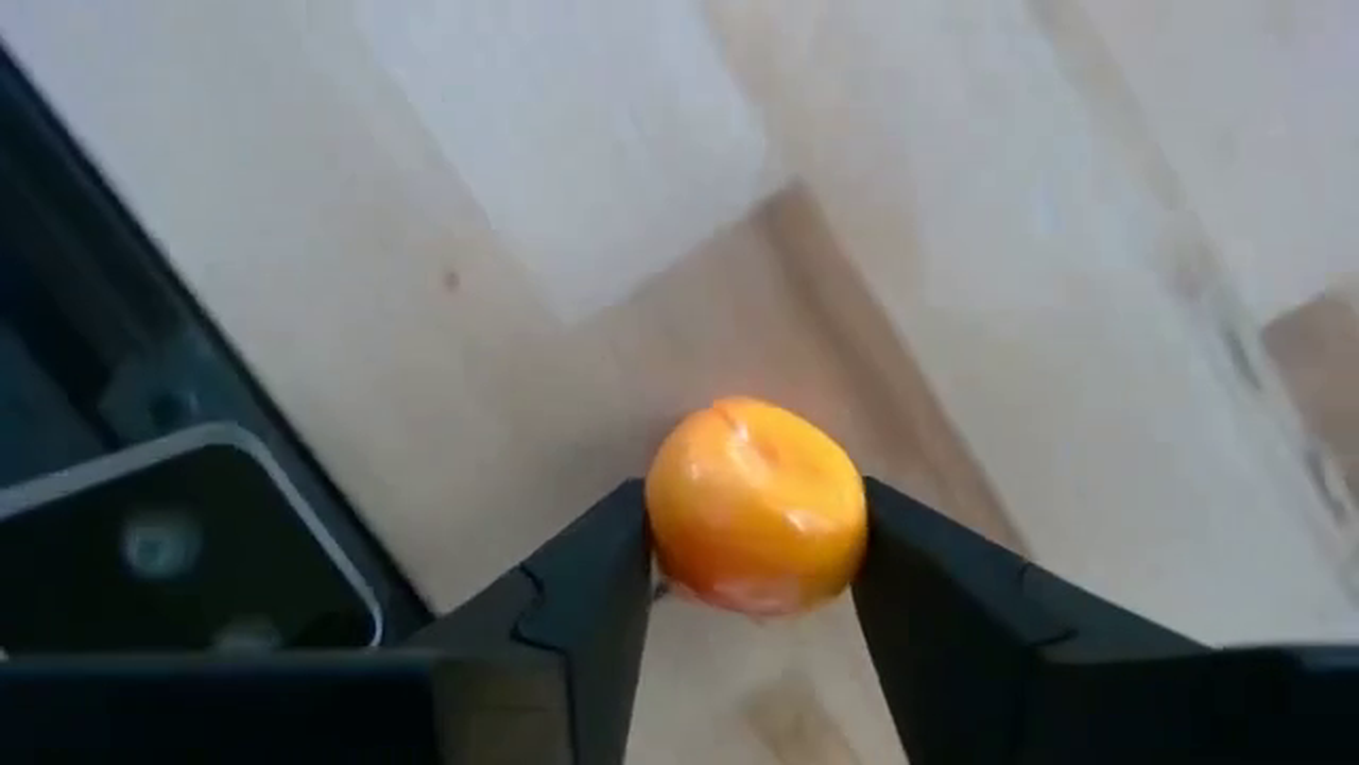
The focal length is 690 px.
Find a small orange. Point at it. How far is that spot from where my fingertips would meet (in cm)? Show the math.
Where the fingertips would meet: at (760, 501), depth ≈ 10.9 cm
Small orange: at (757, 508), depth ≈ 8.4 cm
Forward = object depth - fingertip depth = 8.4 - 10.9 = -2.5 cm
Right of the fingertips ≈ -0.3 cm
Down from the fingertips ≈ -0.3 cm
Total distance = sqrt(forward^2 + right^2 + down^2) = sqrt((-2.5)^2 + (-0.3)^2 + (-0.3)^2) = 2.5 cm
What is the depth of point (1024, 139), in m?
0.098
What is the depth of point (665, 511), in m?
0.088
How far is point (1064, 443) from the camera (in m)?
0.105
